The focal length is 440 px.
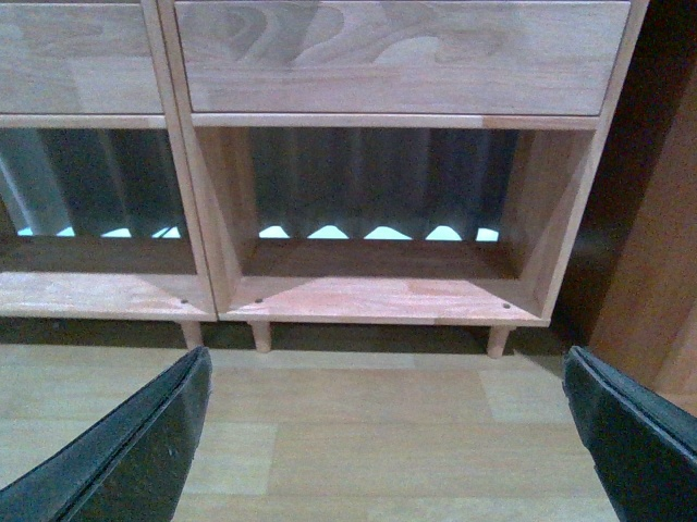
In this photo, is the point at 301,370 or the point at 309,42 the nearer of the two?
the point at 309,42

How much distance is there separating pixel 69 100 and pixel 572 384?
0.681 m

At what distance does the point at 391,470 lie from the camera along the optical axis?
655mm

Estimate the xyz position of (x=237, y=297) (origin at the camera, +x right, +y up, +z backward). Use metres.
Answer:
(-0.209, -0.060, -0.820)

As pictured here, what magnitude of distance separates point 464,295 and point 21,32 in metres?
0.774

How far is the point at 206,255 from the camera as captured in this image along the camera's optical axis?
71.2 centimetres

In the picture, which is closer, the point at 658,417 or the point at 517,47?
the point at 658,417

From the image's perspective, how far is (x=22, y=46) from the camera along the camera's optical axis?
0.541 m

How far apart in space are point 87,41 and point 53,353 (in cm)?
57.7

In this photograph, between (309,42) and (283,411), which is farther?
(283,411)

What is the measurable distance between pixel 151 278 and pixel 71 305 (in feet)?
0.489

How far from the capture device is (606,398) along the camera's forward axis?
85 millimetres

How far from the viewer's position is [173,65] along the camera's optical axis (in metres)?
0.546

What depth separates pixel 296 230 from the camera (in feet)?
3.228

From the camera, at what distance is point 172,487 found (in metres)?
0.084

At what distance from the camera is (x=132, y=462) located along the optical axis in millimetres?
71

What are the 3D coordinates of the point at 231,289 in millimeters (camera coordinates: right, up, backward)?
(-221, -45, -819)
